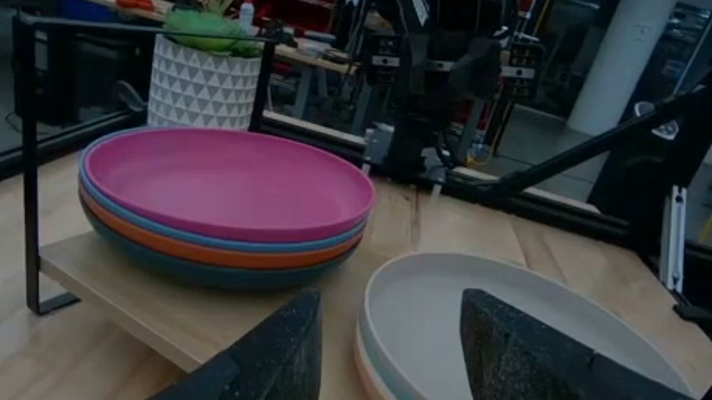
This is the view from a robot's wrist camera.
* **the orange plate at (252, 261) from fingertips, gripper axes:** left by 67 mm; down by 55 mm; forward by 157 mm
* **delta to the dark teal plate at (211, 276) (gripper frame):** left by 90 mm; down by 65 mm; forward by 159 mm
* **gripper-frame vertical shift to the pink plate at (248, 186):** down by 45 mm
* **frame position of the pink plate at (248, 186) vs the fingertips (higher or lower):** higher
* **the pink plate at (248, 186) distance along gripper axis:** 276 mm
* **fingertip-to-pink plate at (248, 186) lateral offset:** left by 91 mm
